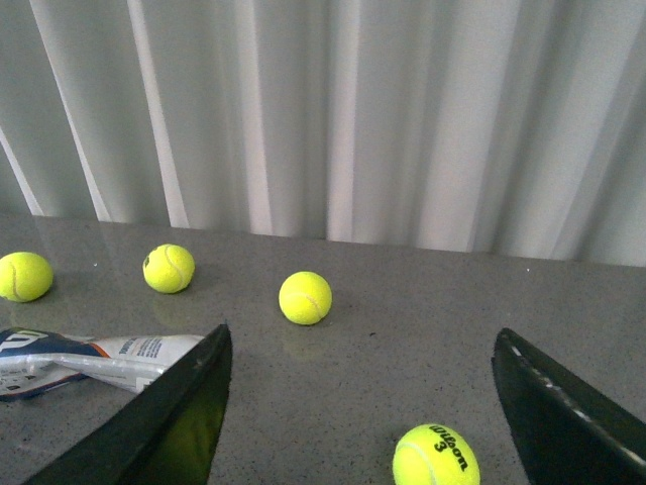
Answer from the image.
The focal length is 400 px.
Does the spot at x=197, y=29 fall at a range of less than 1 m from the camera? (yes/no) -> Yes
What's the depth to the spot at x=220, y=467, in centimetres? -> 35.6 cm.
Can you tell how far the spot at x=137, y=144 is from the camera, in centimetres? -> Somewhere near 69.2 cm.
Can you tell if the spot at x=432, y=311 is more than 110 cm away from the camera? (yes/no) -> No
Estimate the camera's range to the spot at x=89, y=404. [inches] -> It's 16.1 in away.
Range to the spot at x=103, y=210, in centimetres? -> Around 73.9 cm.
